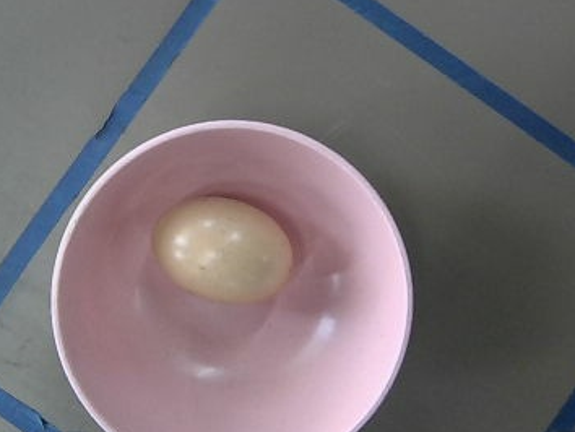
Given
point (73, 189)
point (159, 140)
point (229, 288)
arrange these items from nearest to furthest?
point (159, 140), point (229, 288), point (73, 189)

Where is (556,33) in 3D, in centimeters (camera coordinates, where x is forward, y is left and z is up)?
(33.8, -12.0, 8.2)

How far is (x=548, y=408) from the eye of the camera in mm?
344

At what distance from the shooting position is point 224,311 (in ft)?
1.080

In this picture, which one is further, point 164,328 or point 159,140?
point 164,328

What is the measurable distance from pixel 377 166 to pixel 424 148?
23 mm

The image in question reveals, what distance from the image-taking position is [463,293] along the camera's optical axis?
34.1 centimetres

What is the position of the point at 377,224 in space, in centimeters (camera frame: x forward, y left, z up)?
(28.8, -3.4, -0.3)

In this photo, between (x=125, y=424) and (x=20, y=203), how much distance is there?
11.1 centimetres

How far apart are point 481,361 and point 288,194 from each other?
11.8 centimetres

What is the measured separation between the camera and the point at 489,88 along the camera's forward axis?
0.338 m

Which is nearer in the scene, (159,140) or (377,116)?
(159,140)

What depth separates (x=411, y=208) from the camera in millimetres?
339

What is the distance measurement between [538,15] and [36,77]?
0.743 ft

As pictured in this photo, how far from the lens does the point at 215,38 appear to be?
0.331 metres

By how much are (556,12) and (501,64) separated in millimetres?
34

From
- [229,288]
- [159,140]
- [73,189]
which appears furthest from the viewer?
[73,189]

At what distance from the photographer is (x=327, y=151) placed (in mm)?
281

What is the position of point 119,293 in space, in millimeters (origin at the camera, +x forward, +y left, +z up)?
(314, 70, -32)

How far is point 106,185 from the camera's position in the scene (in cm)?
27.8

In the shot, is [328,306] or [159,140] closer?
[159,140]

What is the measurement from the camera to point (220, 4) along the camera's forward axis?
331 millimetres

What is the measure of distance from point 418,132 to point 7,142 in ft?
0.602
